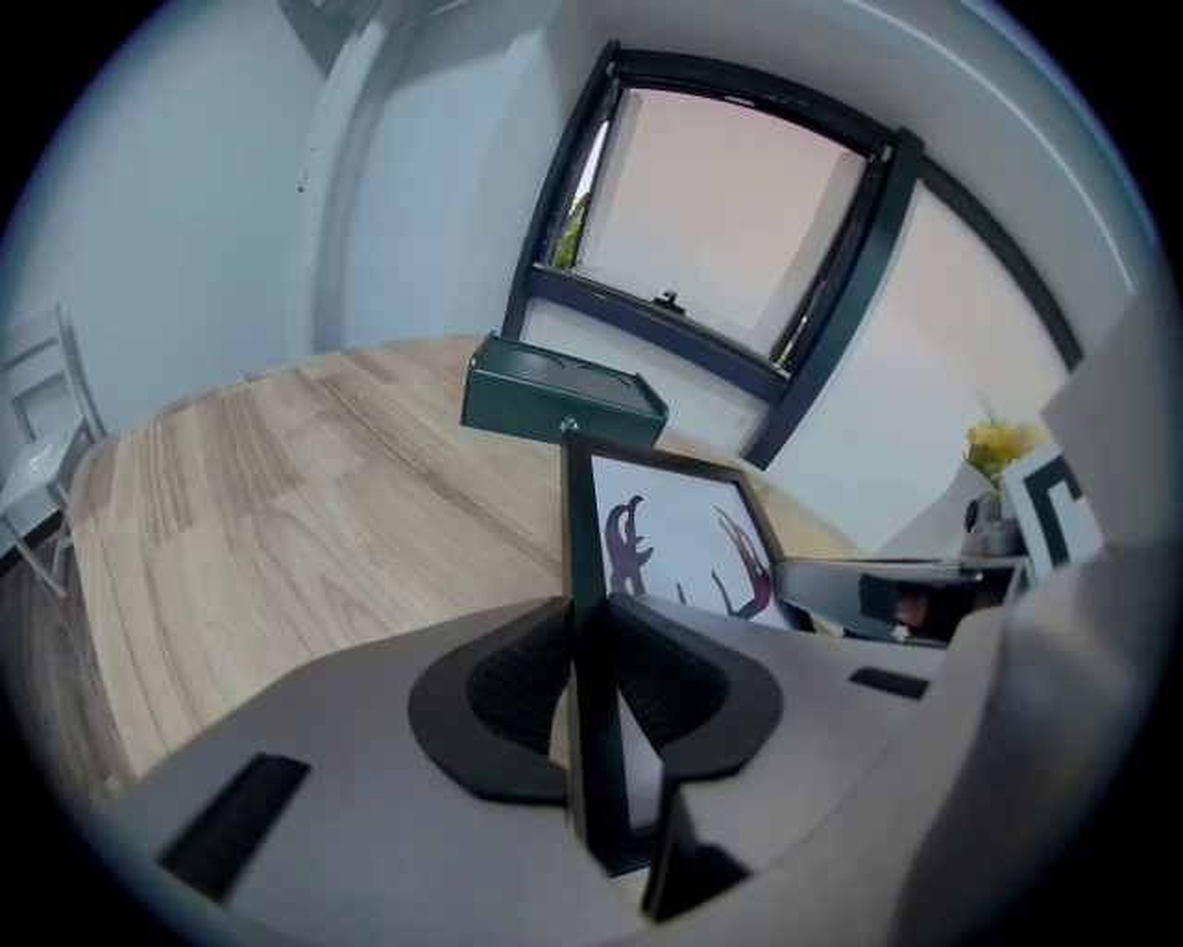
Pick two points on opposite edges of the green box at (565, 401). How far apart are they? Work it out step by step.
Real span ~ 24.0 cm
Edge pixels: (466, 376), (665, 426)
Apparent span = sqrt((665 - 466)**2 + (426 - 376)**2) = 205 px
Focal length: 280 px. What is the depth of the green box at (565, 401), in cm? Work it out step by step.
Depth = focal length * real span / apparent span = 280 * 24.0 / 205 = 32.8 cm
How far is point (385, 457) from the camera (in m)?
0.224
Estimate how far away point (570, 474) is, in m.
0.141
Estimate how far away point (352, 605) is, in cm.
12.6
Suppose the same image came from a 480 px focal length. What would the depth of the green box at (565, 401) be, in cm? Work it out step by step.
Depth = focal length * real span / apparent span = 480 * 24.0 / 205 = 56.2 cm
